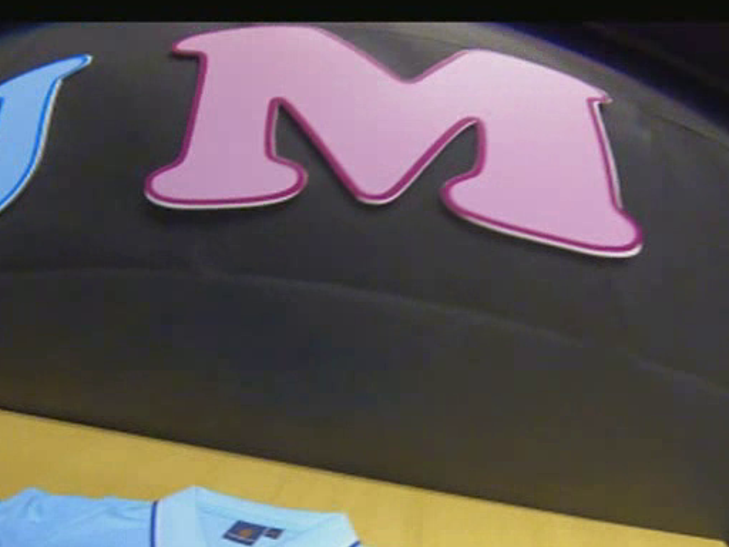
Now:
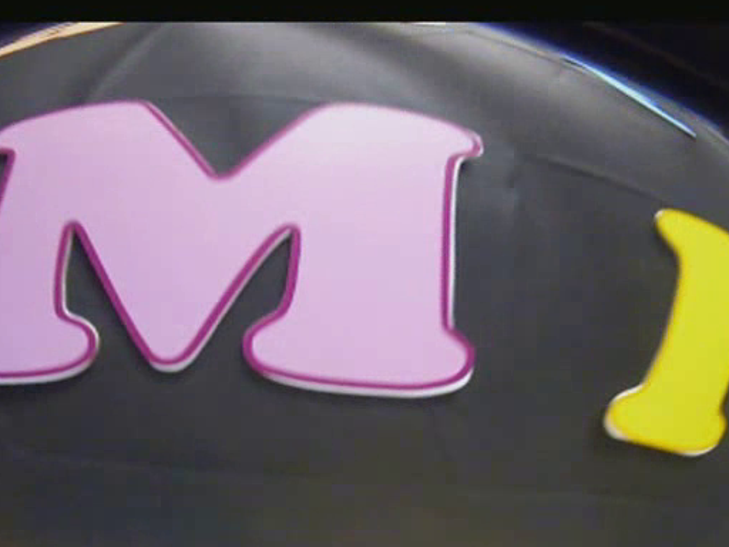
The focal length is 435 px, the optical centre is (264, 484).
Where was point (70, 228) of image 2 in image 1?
[276, 101]
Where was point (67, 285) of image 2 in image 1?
[276, 139]
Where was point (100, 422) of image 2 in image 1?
[291, 253]
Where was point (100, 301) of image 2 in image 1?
[307, 151]
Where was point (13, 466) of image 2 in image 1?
[188, 297]
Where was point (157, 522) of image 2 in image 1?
[332, 354]
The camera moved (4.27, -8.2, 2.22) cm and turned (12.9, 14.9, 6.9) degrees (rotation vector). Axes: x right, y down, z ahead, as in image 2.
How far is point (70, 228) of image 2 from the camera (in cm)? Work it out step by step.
Same point in image 1: (276, 101)
Lens distortion: too large to triangulate
Depth ≈ 22.2 cm
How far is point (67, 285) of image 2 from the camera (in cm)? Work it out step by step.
Same point in image 1: (276, 139)
Lens distortion: too large to triangulate
Depth ≈ 25.0 cm
